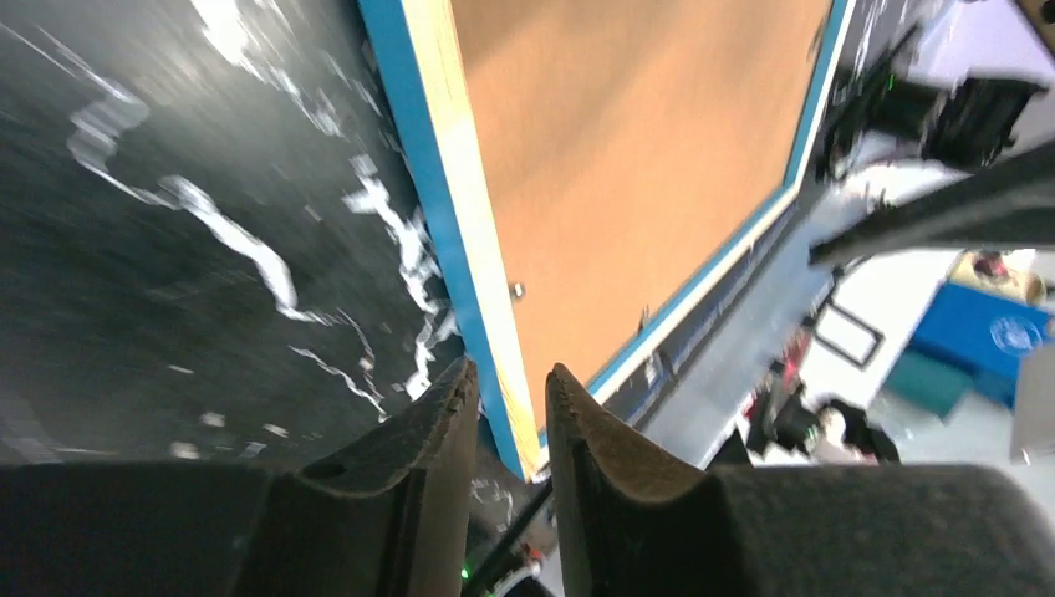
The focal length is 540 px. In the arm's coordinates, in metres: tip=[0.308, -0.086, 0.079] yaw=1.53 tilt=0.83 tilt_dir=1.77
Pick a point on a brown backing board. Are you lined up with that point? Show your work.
Brown backing board: at (635, 93)
Where the gripper would land, going straight down: (376, 273)
Error right in the image: about 0.129 m
Error up in the image: about 0.031 m
Image right, in the arm's axes = (cos(yaw), sin(yaw)) = (cos(1.53), sin(1.53)) = (0.041, 0.999)
Image up, in the arm's axes = (-sin(yaw), cos(yaw)) = (-0.999, 0.041)
Move = error right * image right + error up * image up = 0.129 * (0.041, 0.999) + 0.031 * (-0.999, 0.041) = (-0.026, 0.130) m
New position = tip + move = (0.308, -0.086) + (-0.026, 0.130) = (0.282, 0.044) m
Length of the move = sqrt((-0.026)^2 + 0.130^2) = 0.133 m
Lined up (within 0.02 m)? 0.133 >= 0.02, so no
